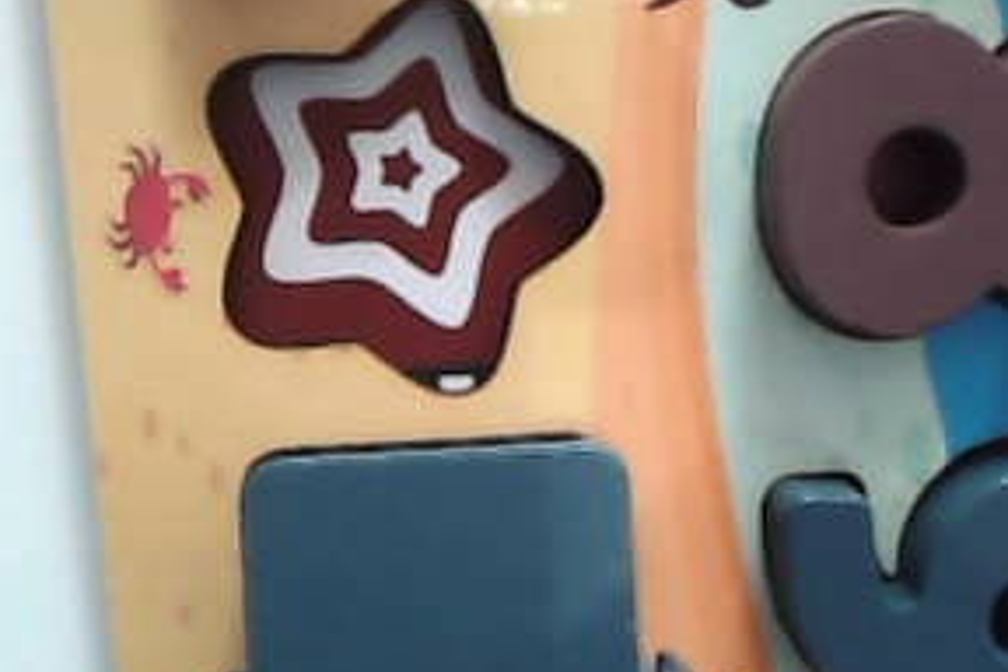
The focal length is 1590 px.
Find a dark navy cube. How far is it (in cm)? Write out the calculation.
Position in the image: (442, 586)
Edges: (249, 652), (634, 634)
Apparent span = √((634 - 249)² + (652 - 634)²) = 385 px
Real span ≈ 2.8 cm
Depth = focal length · real span / apparent span = 1590 · 2.8 / 385 = 11.6 cm
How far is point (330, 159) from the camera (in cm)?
14.5
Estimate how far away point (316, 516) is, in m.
0.119
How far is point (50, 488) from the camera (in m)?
0.154
